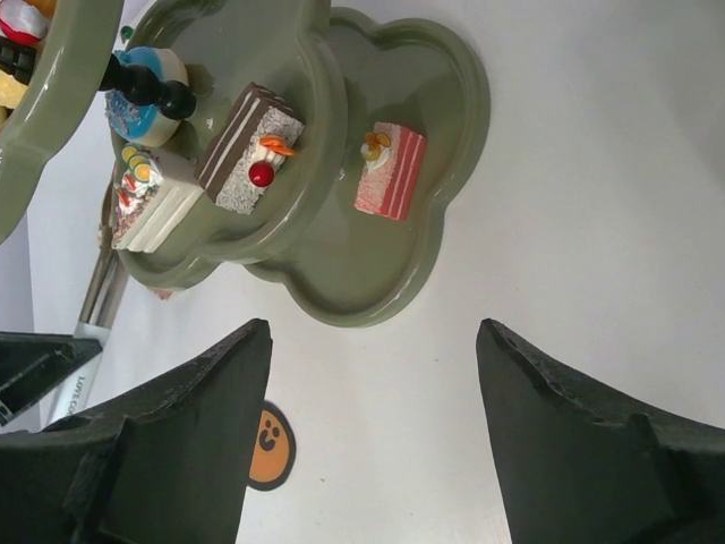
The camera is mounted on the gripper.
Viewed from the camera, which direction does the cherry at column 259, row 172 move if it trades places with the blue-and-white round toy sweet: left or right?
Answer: Left.
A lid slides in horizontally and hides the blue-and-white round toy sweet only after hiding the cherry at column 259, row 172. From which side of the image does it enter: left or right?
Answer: Right.
